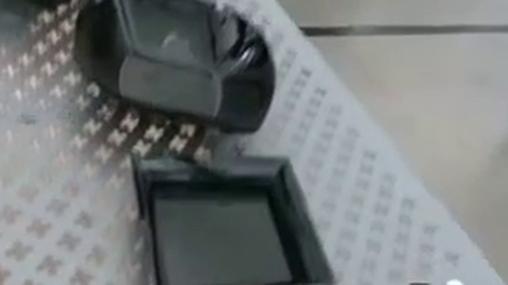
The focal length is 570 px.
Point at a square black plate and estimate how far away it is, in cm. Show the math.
Position in the image: (223, 208)
Opposite edges: (148, 225), (309, 217)
Apparent size = √((309 - 148)² + (225 - 217)²) = 161 px
Real size ≈ 6.0 cm
Depth = focal length × real size / apparent size = 570 × 6.0 / 161 = 21.2 cm
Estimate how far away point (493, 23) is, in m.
3.015
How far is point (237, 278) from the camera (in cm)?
19.8
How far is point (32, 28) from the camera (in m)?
0.267
